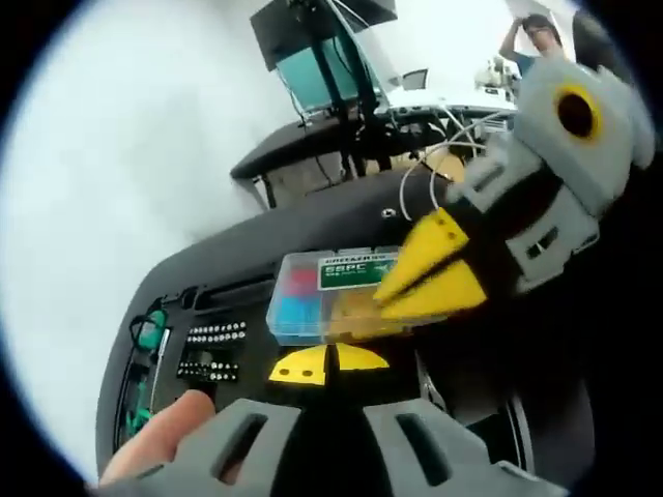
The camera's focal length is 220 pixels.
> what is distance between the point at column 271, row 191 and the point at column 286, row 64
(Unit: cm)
around 66.8 centimeters
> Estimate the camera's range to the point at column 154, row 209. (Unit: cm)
around 48.6 centimeters
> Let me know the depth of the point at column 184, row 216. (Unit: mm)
around 625 millimeters
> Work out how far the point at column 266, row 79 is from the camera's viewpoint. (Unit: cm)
around 166.3 centimeters
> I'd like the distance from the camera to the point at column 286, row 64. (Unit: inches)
around 24.1 inches
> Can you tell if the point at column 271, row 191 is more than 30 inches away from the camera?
yes
